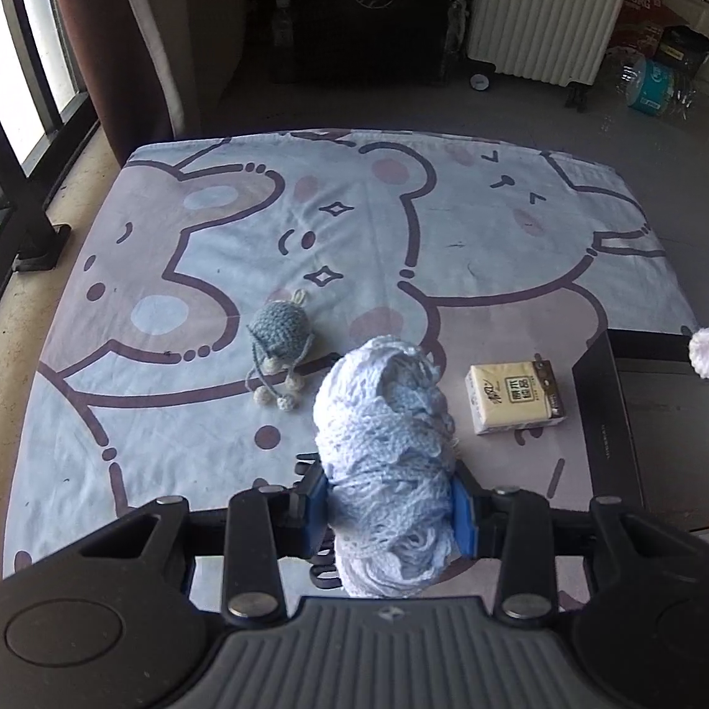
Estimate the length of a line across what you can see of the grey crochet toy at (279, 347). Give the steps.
Real span ≈ 8.6 cm
Opposite edges: (278, 407), (280, 300)
Span in pixels = sqrt((280 - 278)^2 + (407 - 300)^2) = 107 px
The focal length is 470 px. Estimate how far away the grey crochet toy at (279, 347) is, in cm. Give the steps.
Distance from the camera = focal length * real span / span in pixels = 470 * 8.6 / 107 = 37.8 cm
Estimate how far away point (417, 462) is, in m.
0.124
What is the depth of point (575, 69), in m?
0.942
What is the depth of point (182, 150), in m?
0.535
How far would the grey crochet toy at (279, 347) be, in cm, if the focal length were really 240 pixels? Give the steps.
Distance from the camera = focal length * real span / span in pixels = 240 * 8.6 / 107 = 19.3 cm
